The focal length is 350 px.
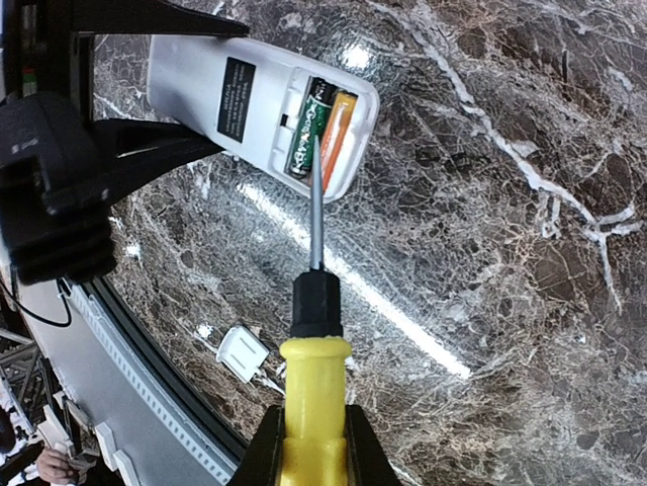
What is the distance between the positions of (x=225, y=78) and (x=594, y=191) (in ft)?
0.607

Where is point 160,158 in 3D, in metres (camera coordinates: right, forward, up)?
(-0.071, 0.146, 0.039)

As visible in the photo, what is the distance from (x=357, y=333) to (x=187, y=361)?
0.194 m

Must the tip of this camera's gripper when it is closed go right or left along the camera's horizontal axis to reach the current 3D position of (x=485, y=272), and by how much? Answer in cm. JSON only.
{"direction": "right", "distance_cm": 9.1}

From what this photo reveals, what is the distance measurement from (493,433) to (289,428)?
18.1cm

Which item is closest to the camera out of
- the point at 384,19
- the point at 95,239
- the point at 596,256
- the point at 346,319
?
the point at 95,239

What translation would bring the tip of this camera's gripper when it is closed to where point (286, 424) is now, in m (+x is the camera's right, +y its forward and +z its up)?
(-0.007, -0.014, 0.006)

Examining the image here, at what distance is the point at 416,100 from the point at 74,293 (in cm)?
51.3

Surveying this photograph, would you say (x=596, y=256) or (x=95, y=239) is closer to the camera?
(x=95, y=239)

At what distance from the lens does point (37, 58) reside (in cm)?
8.1

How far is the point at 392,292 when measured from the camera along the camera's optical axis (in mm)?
198

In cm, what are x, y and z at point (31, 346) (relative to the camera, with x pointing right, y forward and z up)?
(-280.1, 255.1, -101.8)

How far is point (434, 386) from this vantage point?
19.7 centimetres

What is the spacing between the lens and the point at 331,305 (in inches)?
3.46

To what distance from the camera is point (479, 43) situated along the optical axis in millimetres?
142

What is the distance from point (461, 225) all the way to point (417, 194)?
0.095 ft

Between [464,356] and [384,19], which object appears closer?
[384,19]

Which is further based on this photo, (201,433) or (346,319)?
(201,433)

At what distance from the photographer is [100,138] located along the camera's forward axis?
0.497 ft

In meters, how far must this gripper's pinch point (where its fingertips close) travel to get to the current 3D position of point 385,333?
0.121

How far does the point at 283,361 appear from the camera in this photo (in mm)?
252

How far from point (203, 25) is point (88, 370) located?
0.591 metres

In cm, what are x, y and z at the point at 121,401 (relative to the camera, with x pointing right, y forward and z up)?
(-29.4, 43.8, -24.1)

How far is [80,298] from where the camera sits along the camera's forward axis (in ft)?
1.383

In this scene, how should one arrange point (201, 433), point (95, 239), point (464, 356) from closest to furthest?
1. point (95, 239)
2. point (464, 356)
3. point (201, 433)

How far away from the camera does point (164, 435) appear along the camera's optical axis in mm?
393

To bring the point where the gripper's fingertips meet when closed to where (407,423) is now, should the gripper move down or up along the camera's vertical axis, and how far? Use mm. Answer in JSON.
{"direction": "down", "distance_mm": 72}
